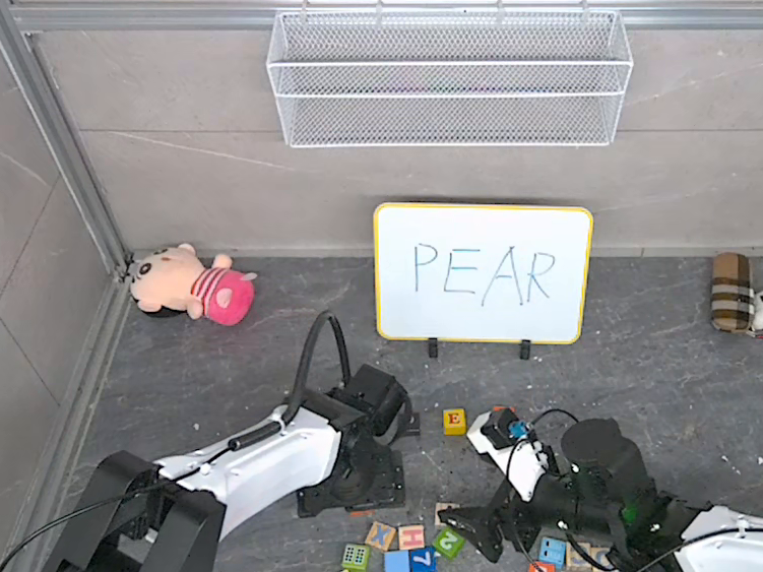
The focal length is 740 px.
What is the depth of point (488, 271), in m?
1.050
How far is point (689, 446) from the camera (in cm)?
101.0
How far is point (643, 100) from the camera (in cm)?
104.9
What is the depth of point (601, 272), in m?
1.222
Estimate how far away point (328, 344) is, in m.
1.120
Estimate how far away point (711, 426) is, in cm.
103.0
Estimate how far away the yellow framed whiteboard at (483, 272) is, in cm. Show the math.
Edges: (483, 202), (483, 342)
Physical span ≈ 20.4 cm
Apparent span = 342 - 202 = 140 px
Distance = focal length * physical span / apparent span = 740 * 20.4 / 140 = 107.8 cm
